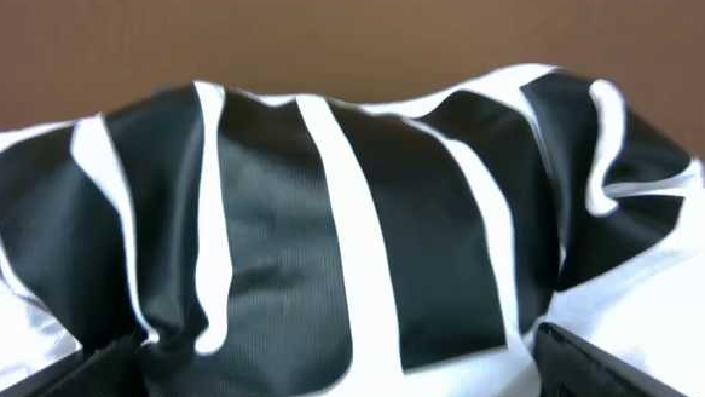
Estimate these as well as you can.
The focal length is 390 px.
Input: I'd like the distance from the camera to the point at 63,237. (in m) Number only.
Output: 0.075
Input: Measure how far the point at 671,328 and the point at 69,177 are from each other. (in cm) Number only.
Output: 13.4
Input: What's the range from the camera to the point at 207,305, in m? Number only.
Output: 0.080
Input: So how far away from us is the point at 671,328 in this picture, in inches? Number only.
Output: 3.5
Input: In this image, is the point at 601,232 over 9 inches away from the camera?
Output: No
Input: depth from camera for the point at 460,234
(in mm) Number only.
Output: 90
